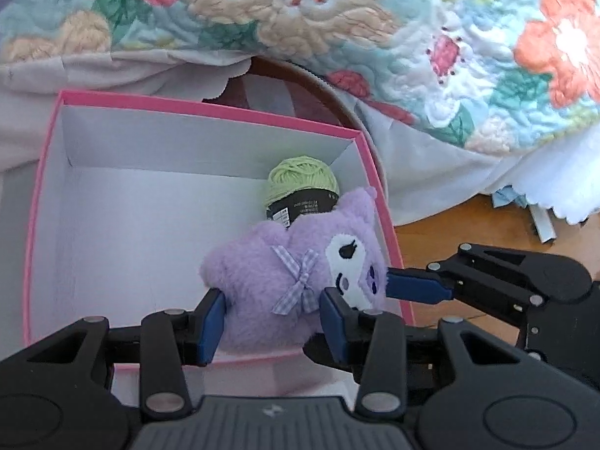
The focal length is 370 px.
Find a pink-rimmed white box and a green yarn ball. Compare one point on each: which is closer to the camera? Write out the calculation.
Pink-rimmed white box: pixel (189, 111), depth ≈ 29.2 cm
Green yarn ball: pixel (303, 190), depth ≈ 33.9 cm
Comparison: 29.2 < 33.9
Closer to the camera: pink-rimmed white box
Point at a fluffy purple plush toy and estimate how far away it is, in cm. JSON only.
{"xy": [267, 286], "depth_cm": 14.8}
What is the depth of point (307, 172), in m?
0.345
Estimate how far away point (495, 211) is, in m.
0.635
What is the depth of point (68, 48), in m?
0.261
